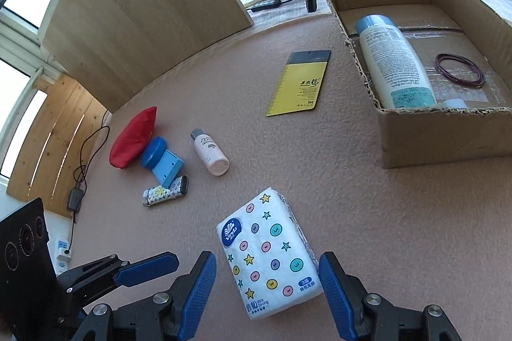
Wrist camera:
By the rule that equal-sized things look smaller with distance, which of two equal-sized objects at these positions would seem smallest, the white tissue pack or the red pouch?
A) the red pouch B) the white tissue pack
A)

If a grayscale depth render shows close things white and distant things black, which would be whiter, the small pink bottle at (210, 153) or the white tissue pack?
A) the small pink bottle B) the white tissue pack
B)

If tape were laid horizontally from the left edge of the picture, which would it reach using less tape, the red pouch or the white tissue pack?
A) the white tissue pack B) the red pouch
B)

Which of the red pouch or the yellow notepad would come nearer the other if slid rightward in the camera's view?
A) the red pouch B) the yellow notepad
A)

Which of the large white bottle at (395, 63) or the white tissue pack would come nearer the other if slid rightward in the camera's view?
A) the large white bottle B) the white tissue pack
B)

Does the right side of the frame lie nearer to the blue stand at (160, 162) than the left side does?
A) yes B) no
B)

